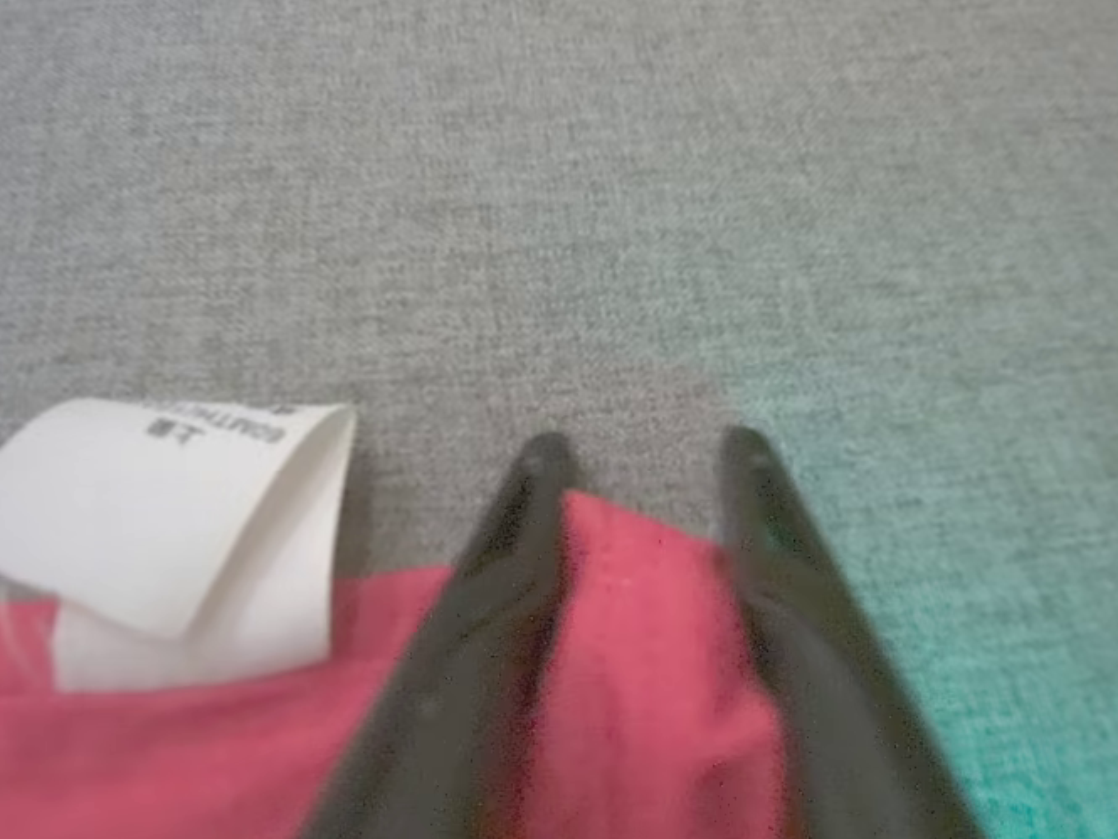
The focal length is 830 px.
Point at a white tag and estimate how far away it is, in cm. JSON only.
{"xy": [143, 508], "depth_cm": 8.1}
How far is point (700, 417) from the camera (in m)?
0.10
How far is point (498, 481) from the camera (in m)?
0.10
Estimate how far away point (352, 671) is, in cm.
8.5
